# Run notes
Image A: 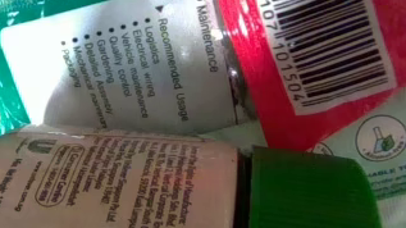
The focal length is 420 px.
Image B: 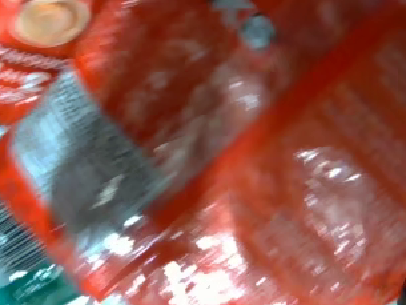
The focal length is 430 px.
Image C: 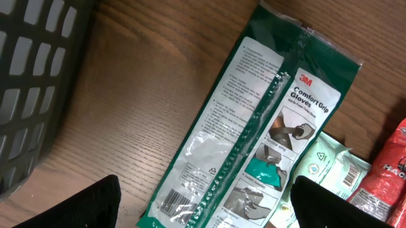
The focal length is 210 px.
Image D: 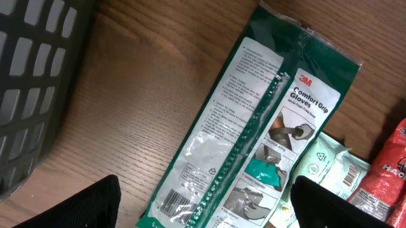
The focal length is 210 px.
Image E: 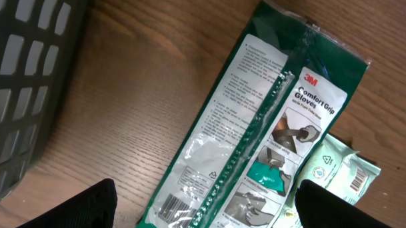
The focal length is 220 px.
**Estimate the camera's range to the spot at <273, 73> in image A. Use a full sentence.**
In camera coordinates, the spot at <273, 73> in image A has a depth of 10.7 centimetres.

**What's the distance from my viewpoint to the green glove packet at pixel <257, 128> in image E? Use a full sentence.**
Along the camera's viewing axis, the green glove packet at pixel <257, 128> in image E is 23.3 centimetres out.

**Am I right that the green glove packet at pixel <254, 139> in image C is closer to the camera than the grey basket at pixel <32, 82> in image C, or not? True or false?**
false

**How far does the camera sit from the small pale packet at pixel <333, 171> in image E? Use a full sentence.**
The z-distance from the camera to the small pale packet at pixel <333, 171> in image E is 23.5 centimetres.

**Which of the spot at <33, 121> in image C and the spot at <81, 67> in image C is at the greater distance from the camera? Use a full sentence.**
Seen from the camera, of the spot at <33, 121> in image C and the spot at <81, 67> in image C the further one is the spot at <81, 67> in image C.

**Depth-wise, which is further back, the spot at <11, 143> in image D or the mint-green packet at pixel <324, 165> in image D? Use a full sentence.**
Between the spot at <11, 143> in image D and the mint-green packet at pixel <324, 165> in image D, the greater distance from the camera belongs to the mint-green packet at pixel <324, 165> in image D.

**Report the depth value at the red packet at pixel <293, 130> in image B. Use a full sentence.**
The distance from the camera to the red packet at pixel <293, 130> in image B is 8.9 centimetres.

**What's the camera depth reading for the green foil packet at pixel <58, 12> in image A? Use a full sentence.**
The distance from the camera to the green foil packet at pixel <58, 12> in image A comes out to 10.7 centimetres.

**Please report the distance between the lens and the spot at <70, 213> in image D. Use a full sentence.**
Relative to the camera, the spot at <70, 213> in image D sits at a depth of 6.5 centimetres.

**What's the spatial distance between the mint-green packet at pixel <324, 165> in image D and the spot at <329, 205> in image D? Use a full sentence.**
Measured point to point, the mint-green packet at pixel <324, 165> in image D and the spot at <329, 205> in image D are 19.5 centimetres apart.

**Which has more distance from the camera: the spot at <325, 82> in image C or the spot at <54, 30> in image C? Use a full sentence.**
Between the spot at <54, 30> in image C and the spot at <325, 82> in image C, the one lying at greater depth is the spot at <325, 82> in image C.

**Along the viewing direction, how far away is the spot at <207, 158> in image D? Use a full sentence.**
From the lens, the spot at <207, 158> in image D is about 23.7 centimetres away.

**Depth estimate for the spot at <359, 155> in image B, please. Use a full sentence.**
The spot at <359, 155> in image B is at a depth of 8.7 centimetres.

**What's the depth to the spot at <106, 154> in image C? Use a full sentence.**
Looking through the camera, the spot at <106, 154> in image C is about 24.5 centimetres away.

